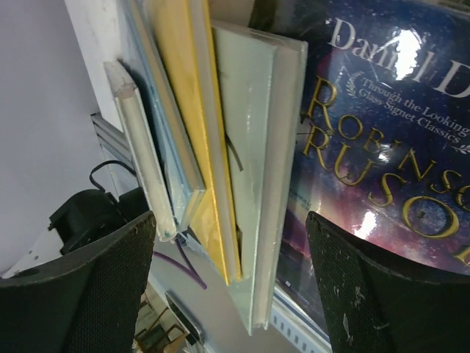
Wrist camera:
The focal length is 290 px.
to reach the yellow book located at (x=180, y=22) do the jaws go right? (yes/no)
no
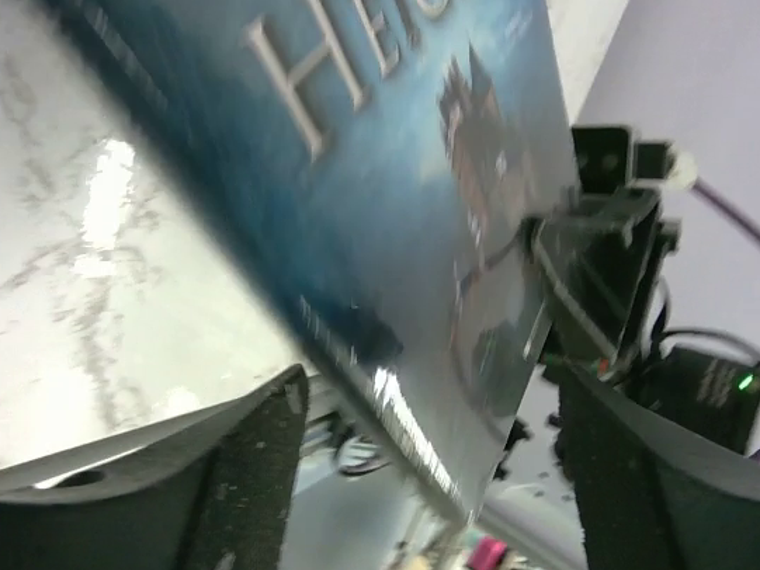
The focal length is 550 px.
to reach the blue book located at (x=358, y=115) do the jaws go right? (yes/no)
no
